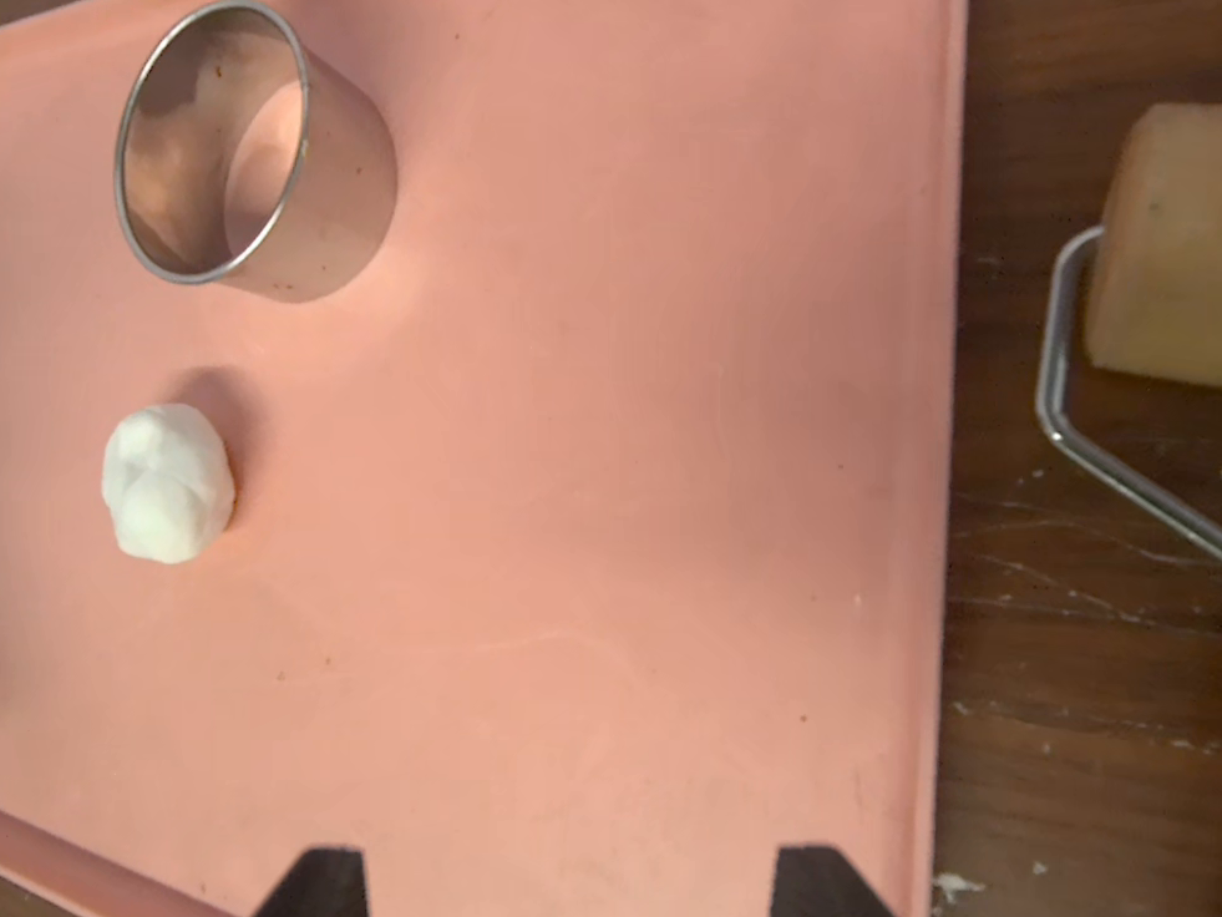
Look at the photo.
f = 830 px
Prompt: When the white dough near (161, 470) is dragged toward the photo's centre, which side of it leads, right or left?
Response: Right.

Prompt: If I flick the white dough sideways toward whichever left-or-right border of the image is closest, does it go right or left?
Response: Left.

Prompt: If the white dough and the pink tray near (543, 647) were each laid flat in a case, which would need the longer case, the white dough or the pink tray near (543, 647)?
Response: The pink tray.

